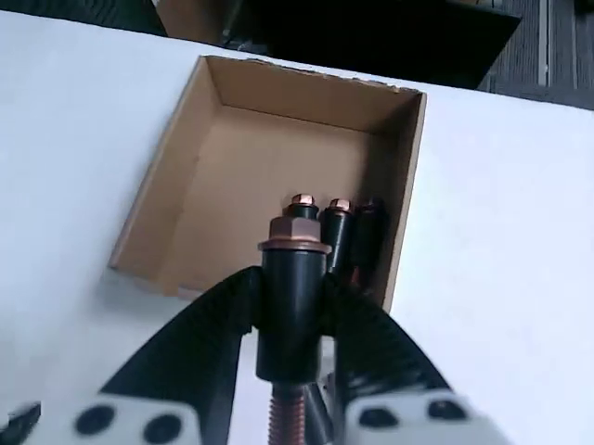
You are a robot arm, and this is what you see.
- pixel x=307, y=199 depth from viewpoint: 26.8 cm
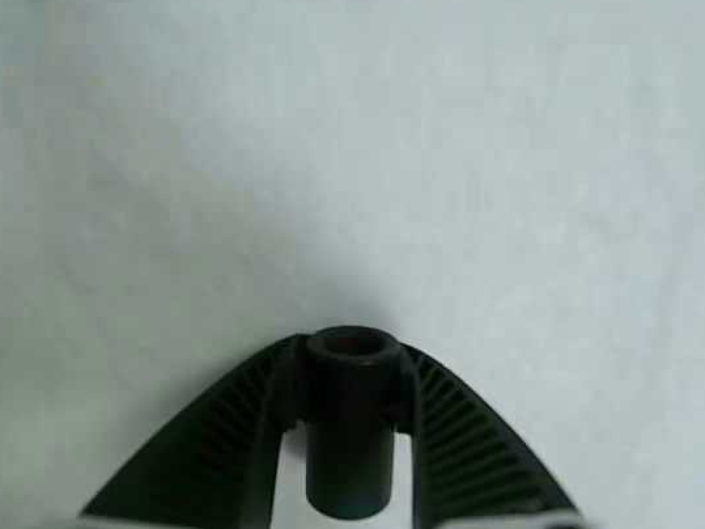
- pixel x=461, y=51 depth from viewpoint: 12.2 cm
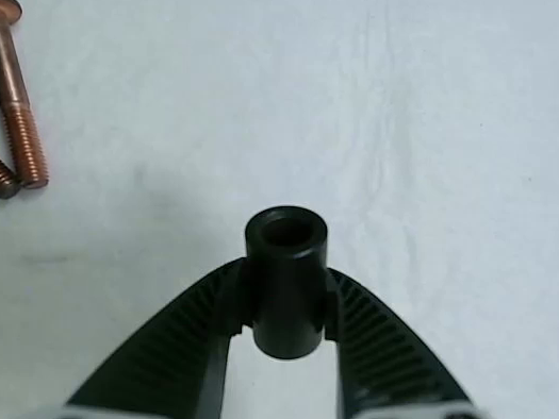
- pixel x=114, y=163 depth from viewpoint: 17.9 cm
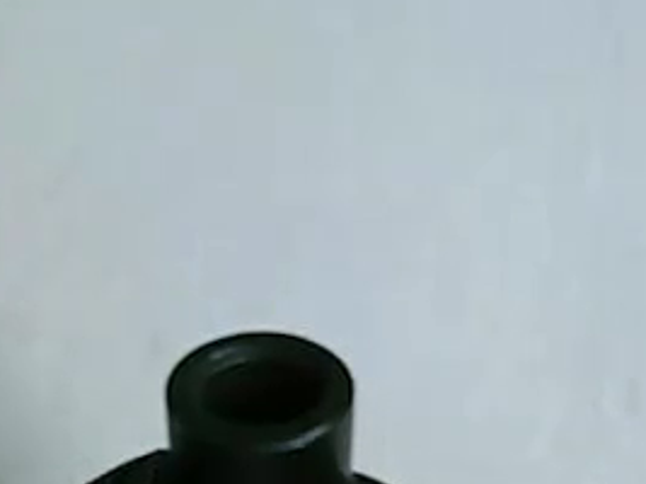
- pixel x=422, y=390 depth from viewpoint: 21.7 cm
